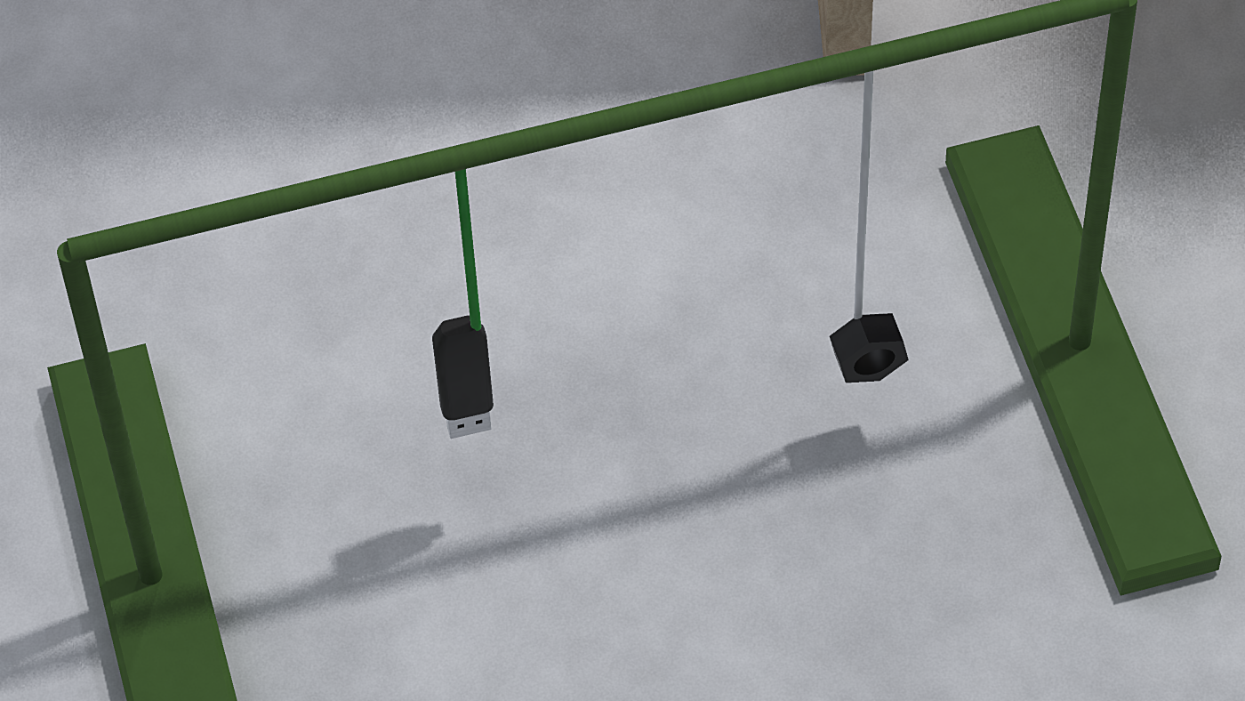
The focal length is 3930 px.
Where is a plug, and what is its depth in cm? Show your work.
Location: (463, 376)
Opposite edges: (436, 379), (489, 373)
Span in pixels = sqrt((489 - 436)^2 + (379 - 373)^2) = 53 px
Real span: about 1.5 cm
Depth = focal length * real span / span in pixels = 3930 * 1.5 / 53 = 111.2 cm
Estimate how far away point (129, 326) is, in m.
1.19
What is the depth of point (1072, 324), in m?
1.15
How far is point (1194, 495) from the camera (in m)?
1.14
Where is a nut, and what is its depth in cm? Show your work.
Location: (869, 348)
Opposite edges: (837, 360), (901, 336)
Span in pixels = sqrt((901 - 837)^2 + (360 - 336)^2) = 68 px
Real span: about 1.9 cm
Depth = focal length * real span / span in pixels = 3930 * 1.9 / 68 = 109.8 cm
